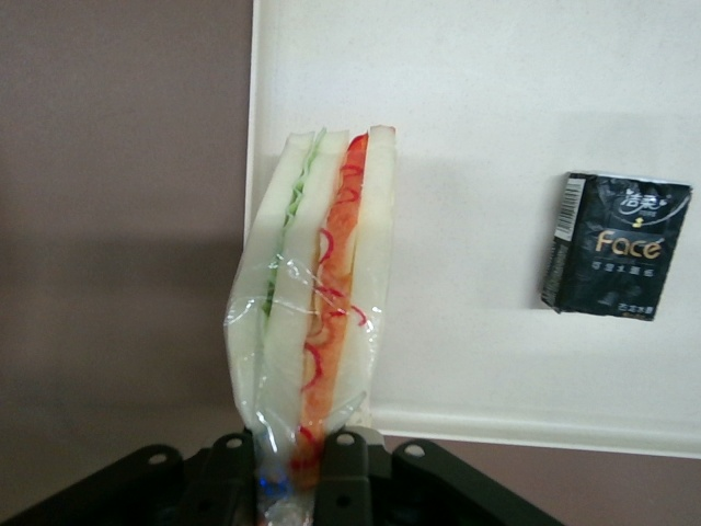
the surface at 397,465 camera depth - 0.109 m.
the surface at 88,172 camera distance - 0.234 m.
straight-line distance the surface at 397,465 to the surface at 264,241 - 0.081 m.
